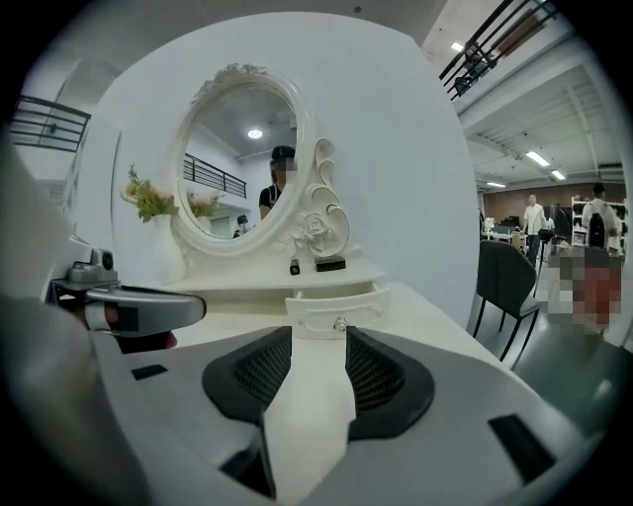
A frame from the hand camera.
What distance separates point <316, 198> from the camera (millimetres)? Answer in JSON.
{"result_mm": 357}
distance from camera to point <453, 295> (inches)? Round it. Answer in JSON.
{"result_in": 18}
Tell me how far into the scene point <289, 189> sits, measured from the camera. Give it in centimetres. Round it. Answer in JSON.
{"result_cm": 35}
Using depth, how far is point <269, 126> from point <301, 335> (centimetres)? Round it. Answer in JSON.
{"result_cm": 400}
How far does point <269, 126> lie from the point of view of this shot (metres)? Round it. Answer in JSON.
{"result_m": 2.67}
